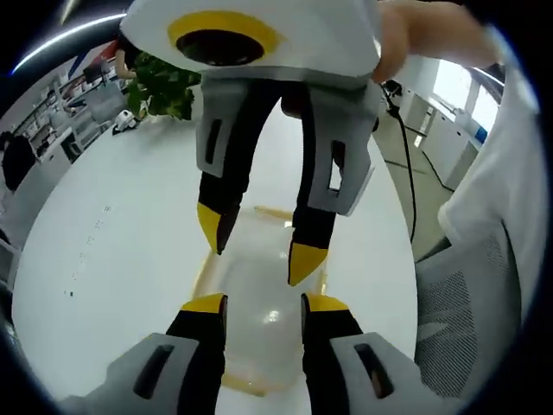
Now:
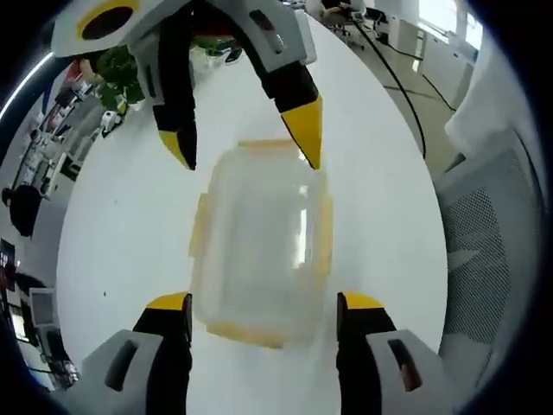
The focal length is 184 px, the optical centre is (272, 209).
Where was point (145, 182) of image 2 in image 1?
[146, 202]
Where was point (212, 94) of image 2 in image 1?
hidden
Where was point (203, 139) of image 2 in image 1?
hidden
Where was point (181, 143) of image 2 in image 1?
moved
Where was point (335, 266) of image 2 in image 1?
hidden
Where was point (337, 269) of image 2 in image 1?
hidden
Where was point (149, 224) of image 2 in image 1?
[142, 247]
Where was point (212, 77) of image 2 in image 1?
hidden
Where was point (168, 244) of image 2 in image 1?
[159, 275]
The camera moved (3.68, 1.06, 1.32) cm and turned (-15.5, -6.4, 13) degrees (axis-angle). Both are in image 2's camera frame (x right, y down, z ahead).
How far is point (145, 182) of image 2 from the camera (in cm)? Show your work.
Match in image 1: (146, 202)
Lens distortion: too large to triangulate
Estimated depth ≈ 30.6 cm
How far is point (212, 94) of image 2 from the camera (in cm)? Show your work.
Match in image 1: hidden, so can't triangulate
Estimated depth ≈ 37.0 cm
